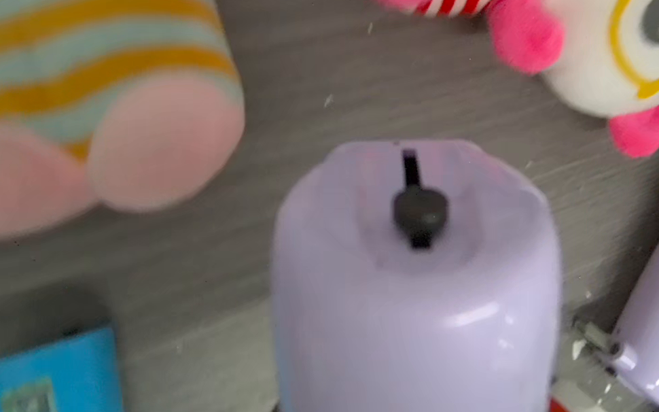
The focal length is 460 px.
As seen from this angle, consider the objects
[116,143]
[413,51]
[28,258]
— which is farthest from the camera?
[413,51]

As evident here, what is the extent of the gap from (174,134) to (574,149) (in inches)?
8.29

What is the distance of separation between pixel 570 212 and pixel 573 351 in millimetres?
70

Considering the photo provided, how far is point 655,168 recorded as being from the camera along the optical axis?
0.822 feet

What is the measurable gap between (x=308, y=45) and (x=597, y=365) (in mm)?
222

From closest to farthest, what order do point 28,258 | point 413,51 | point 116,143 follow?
point 116,143 → point 28,258 → point 413,51

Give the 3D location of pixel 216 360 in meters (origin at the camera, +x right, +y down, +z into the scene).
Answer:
(-0.045, 0.060, 0.214)

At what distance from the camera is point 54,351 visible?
0.589 feet

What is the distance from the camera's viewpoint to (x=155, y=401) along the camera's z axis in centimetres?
21.1

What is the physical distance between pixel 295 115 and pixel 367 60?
4.5 centimetres

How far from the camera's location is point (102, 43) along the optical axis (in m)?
0.142

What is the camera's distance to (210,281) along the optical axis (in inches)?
8.41

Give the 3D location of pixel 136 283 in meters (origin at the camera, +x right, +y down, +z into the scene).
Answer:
(-0.077, 0.028, 0.209)

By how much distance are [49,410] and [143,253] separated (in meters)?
0.057

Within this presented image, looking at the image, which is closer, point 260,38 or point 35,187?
point 35,187

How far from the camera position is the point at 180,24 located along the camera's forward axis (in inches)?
5.94

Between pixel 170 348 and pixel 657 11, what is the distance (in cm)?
24.6

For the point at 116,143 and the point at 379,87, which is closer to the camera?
the point at 116,143

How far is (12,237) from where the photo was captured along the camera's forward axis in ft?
0.665

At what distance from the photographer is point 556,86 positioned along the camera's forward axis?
0.204 meters

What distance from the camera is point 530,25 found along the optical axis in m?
0.179

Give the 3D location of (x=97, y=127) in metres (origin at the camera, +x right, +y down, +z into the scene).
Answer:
(-0.064, -0.022, 0.139)

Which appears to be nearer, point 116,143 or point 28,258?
point 116,143
